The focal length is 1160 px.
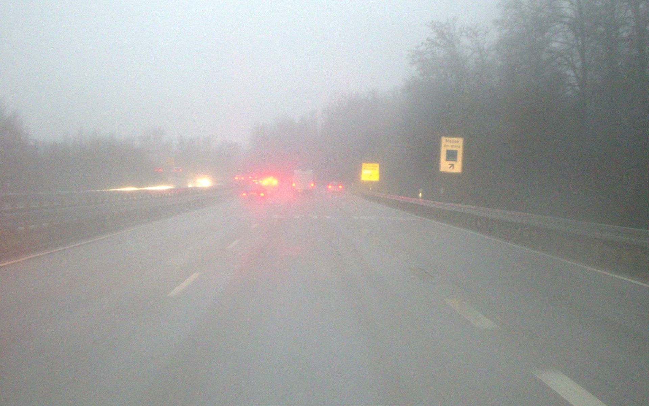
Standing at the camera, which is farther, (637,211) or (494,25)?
(494,25)

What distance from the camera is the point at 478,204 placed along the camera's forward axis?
2429 inches

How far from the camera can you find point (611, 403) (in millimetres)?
8158

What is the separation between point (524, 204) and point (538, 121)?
439cm

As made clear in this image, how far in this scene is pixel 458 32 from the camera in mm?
61206

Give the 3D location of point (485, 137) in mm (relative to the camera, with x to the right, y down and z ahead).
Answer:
(8689, -3242, 61522)

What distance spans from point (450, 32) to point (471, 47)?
132 cm

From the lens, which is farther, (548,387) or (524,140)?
(524,140)

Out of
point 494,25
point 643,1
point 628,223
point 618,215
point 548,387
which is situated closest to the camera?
point 548,387

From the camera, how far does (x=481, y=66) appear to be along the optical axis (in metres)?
61.4

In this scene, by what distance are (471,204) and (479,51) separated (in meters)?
8.09

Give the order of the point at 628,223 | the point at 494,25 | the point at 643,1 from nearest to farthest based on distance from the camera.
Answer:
the point at 643,1
the point at 628,223
the point at 494,25

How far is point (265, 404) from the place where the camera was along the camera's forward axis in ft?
26.0

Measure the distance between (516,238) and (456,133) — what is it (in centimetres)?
634

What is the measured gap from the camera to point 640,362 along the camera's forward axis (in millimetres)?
10021

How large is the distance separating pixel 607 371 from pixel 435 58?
52738mm

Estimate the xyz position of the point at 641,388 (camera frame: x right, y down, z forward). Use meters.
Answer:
(2.46, 1.45, 8.92)

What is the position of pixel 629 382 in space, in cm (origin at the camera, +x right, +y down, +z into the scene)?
(242, 143, 911)

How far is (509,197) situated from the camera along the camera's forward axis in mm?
61438

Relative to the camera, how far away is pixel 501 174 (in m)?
61.5

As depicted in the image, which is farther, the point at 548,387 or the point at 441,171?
the point at 441,171

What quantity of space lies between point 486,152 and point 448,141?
81.2 inches

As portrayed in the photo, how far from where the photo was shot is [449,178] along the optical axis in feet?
203
